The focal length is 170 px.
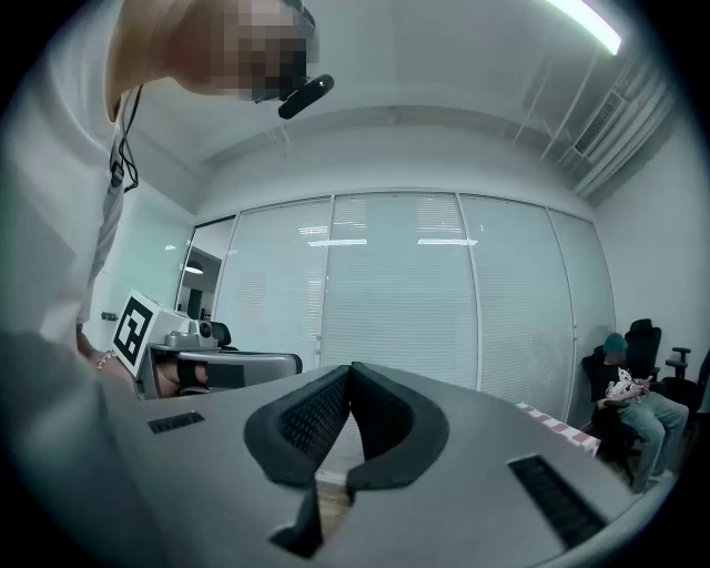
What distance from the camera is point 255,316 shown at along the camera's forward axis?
1.216 m

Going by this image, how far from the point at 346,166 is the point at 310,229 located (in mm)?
752

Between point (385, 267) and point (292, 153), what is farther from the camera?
point (292, 153)

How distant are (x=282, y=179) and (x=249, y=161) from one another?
3.039ft

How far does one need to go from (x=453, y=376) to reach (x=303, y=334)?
1060 millimetres

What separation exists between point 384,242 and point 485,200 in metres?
1.034

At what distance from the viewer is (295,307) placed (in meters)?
1.190

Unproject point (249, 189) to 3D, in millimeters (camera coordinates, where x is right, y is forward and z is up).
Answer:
(-1217, 1610, 1054)

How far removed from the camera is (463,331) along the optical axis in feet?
3.208

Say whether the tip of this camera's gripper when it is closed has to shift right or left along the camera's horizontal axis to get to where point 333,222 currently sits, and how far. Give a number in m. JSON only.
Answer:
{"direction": "left", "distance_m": 0.167}

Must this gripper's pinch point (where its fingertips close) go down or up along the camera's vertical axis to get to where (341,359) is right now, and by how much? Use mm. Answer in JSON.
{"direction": "down", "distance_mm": 482}

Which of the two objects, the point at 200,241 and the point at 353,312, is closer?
the point at 353,312

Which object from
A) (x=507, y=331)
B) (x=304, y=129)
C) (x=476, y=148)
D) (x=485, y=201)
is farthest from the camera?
(x=304, y=129)

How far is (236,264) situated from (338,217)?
1038 mm

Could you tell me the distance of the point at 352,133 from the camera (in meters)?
1.620

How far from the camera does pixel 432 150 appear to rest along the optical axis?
1.393 metres

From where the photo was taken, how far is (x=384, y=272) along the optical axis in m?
1.169

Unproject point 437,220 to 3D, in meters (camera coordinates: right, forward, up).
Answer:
(0.660, 1.207, 0.476)

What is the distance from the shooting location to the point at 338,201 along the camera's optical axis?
4.556ft

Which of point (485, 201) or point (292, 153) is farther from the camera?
point (292, 153)

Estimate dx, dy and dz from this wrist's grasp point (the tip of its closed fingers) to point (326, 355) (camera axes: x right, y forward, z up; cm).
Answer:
(-18.1, 96.9, -46.0)

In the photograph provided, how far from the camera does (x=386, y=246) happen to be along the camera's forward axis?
1.214 meters

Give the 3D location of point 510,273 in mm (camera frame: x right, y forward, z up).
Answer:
(1188, 998, 51)

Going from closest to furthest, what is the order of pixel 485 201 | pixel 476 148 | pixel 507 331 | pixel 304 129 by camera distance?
pixel 507 331 → pixel 485 201 → pixel 476 148 → pixel 304 129

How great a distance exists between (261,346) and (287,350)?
0.784 feet

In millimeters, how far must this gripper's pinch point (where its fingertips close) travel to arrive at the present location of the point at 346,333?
1040

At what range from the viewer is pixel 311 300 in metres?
1.188
